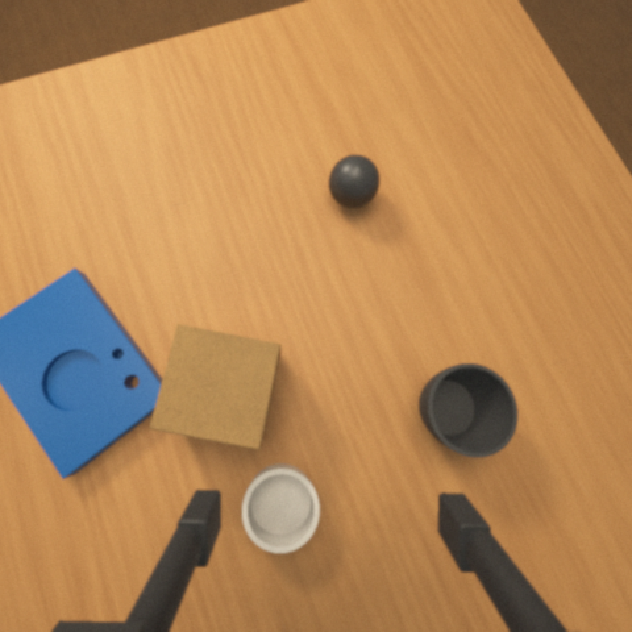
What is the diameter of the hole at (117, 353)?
0.8 cm.
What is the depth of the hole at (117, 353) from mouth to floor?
1.1 cm.
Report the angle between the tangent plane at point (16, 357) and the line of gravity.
90°.
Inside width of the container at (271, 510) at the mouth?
4.2 cm.
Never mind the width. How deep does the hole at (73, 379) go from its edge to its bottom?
0.6 cm.
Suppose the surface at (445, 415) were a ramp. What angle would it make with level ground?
0°.
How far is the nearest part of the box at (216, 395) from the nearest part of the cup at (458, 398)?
9.7 cm.
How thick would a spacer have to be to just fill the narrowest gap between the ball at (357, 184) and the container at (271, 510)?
19.5 cm.
